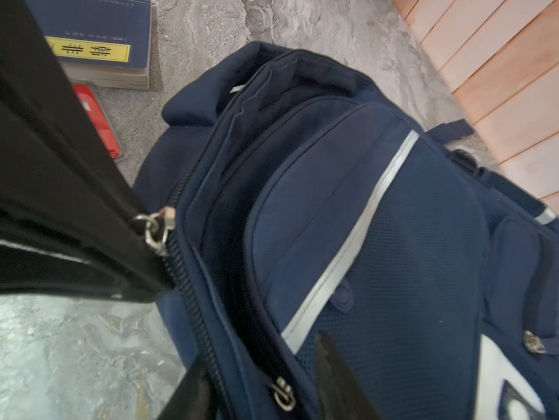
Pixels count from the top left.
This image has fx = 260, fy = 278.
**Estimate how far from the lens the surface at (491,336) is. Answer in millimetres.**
198 mm

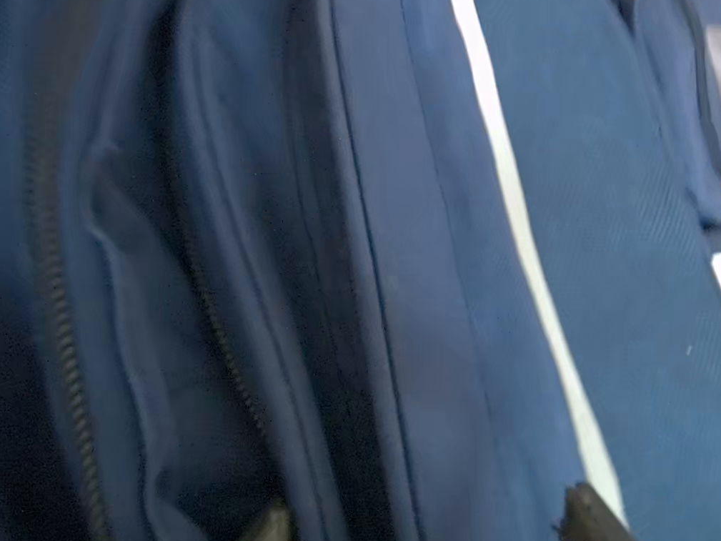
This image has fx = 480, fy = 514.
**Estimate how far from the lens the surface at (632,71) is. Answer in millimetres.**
167 mm

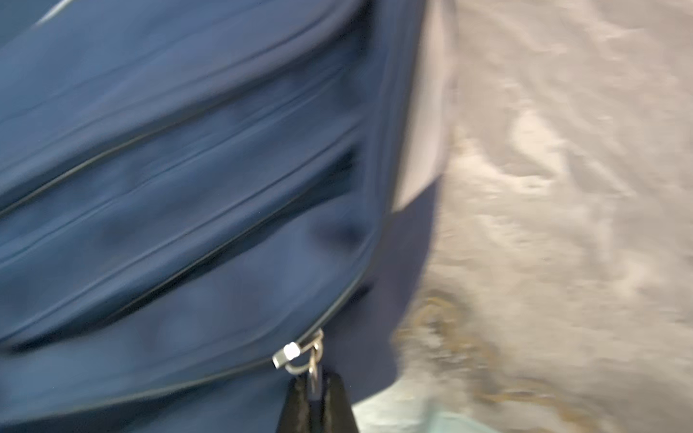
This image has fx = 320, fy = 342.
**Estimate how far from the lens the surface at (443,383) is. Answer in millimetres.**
153 mm

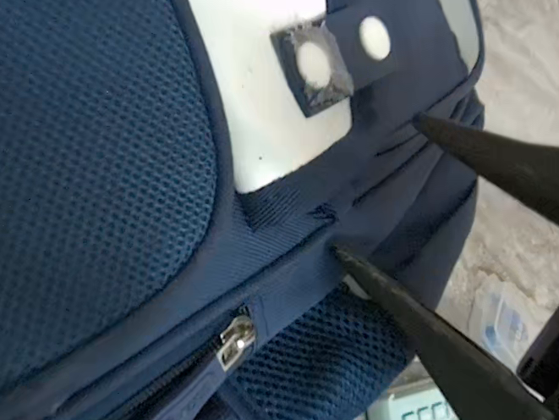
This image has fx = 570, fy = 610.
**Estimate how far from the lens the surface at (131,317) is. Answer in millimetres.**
112 mm

